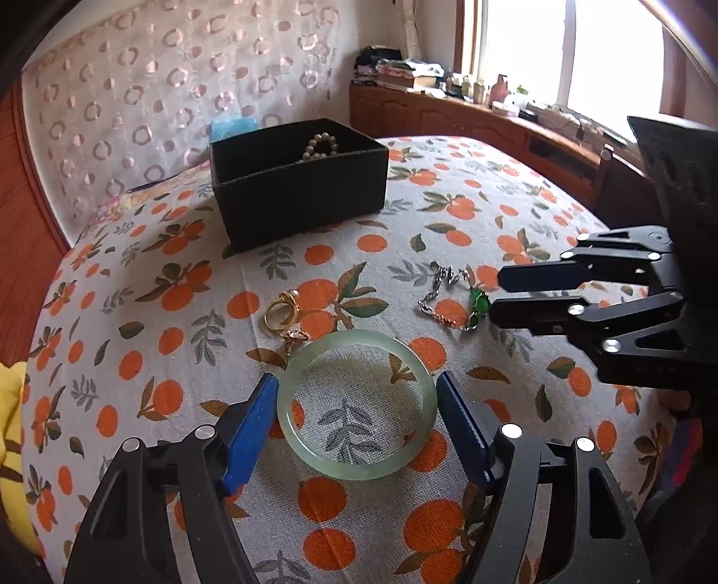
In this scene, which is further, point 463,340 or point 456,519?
point 463,340

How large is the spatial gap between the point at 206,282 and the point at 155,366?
69 mm

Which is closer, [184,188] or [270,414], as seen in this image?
[270,414]

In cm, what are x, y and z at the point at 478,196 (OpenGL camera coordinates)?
(12.5, 11.3, -25.4)

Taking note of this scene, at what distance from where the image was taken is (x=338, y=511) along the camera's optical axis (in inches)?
3.61

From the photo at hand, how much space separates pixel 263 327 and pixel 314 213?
95mm

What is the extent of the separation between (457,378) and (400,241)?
11.1cm

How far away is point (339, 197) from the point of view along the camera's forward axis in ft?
0.639

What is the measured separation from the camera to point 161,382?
0.123 metres

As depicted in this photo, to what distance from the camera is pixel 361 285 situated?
170 millimetres

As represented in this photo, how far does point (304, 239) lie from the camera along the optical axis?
0.653 feet

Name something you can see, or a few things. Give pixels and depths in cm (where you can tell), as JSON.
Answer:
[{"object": "jade bangle", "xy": [356, 404]}, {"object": "orange-print cloth", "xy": [448, 215], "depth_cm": 22.6}, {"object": "beaded bracelet", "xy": [319, 148]}]

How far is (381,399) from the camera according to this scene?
0.412 ft

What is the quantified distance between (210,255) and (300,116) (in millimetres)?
2093

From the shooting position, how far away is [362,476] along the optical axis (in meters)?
0.100

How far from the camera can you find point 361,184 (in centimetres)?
19.4

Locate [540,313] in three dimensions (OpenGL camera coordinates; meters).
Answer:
(0.089, -0.004, -0.115)
